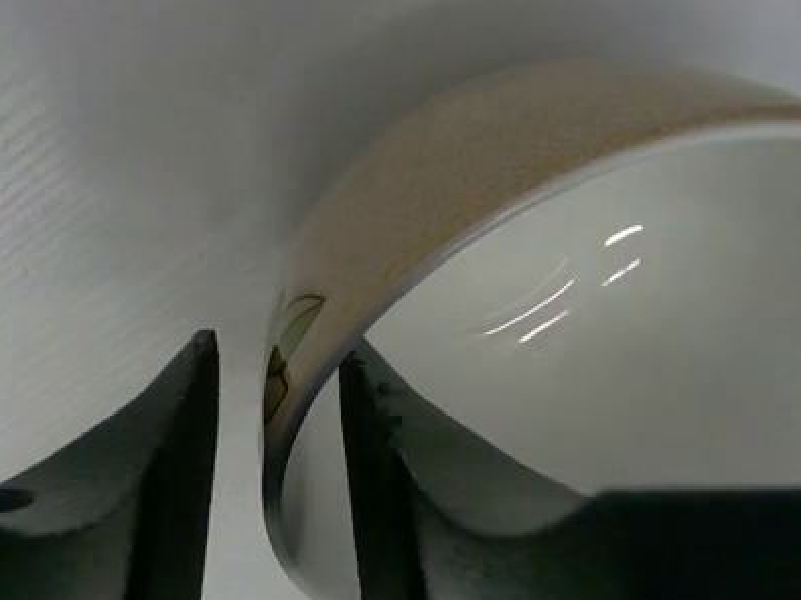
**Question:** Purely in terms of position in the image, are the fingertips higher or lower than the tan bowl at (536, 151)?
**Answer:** lower

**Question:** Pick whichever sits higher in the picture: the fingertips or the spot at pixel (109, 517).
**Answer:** the fingertips

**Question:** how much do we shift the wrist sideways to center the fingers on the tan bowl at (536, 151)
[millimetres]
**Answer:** right: 34 millimetres

